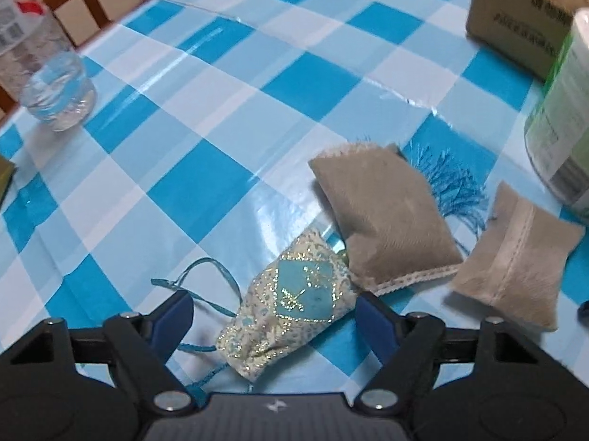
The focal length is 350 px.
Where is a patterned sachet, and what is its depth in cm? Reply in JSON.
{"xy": [294, 292], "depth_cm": 15.9}
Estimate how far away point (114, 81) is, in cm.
28.9
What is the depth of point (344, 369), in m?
0.161
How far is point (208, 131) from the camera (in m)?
0.240
